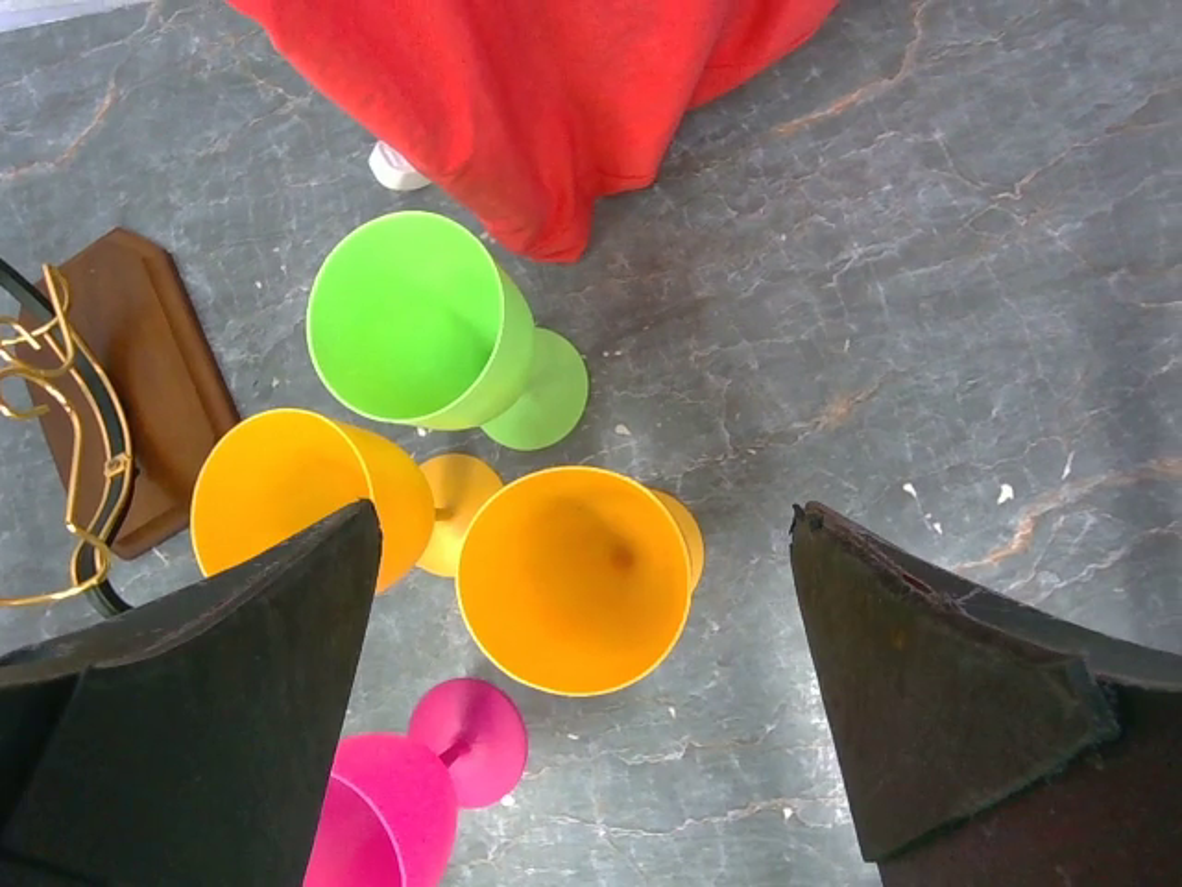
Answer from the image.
Is the yellow cup at 580,562's width under 4.1 centimeters?
Answer:
Nope.
how far is the red cloth at 536,109 from the yellow cup at 580,562 in real life
I need it in cm.
Answer:
20.9 centimeters.
